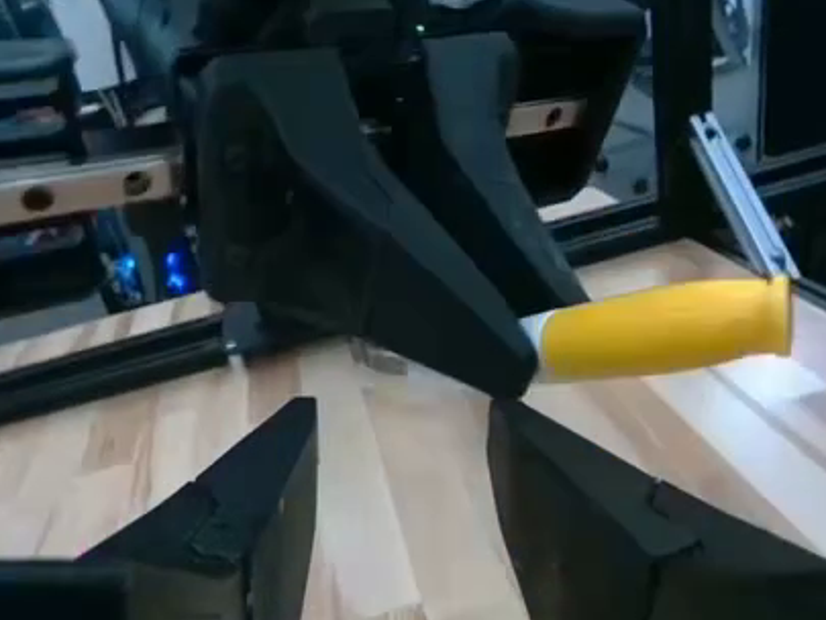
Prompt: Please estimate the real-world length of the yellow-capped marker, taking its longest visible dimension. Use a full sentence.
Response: Measured along its longest side, the yellow-capped marker is about 3.5 cm.

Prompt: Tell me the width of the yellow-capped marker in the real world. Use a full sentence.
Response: Width-wise, the yellow-capped marker comes in at 1.1 cm.

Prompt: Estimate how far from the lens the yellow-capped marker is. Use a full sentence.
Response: The picture puts the yellow-capped marker at a depth of 8.6 cm.

